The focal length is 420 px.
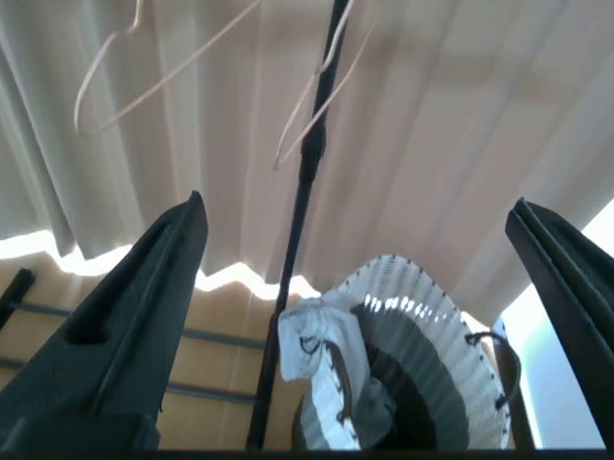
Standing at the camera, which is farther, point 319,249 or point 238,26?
point 319,249

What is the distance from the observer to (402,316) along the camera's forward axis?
2.969 ft

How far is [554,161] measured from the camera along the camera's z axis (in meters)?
0.935

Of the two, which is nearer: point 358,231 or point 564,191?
point 564,191

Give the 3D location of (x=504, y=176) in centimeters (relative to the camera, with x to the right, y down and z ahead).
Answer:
(50.5, -13.6, 103.1)

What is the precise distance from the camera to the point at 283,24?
0.775 meters

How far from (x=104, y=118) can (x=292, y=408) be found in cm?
79.7

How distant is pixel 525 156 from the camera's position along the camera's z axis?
971mm

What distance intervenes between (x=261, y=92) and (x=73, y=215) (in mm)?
631

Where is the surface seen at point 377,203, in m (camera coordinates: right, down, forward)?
(0.197, -0.072, 1.137)

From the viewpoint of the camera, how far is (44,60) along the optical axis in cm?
81.4

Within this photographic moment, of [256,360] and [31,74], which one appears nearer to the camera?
[31,74]

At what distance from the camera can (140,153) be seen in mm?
980

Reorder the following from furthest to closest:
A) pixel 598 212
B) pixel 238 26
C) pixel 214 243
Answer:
pixel 214 243
pixel 598 212
pixel 238 26

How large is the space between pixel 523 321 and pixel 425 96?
73.1 centimetres

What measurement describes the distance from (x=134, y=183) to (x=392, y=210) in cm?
67.1

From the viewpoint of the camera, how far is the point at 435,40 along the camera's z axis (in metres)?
0.793

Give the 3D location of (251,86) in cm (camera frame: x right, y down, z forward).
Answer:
(-11.3, -29.7, 86.6)

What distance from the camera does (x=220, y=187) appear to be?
1079 millimetres

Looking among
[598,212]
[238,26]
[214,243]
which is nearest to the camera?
[238,26]

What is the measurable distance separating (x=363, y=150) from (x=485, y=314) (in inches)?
29.02

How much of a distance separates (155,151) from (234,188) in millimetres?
207

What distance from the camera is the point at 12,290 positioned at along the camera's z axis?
1124 millimetres
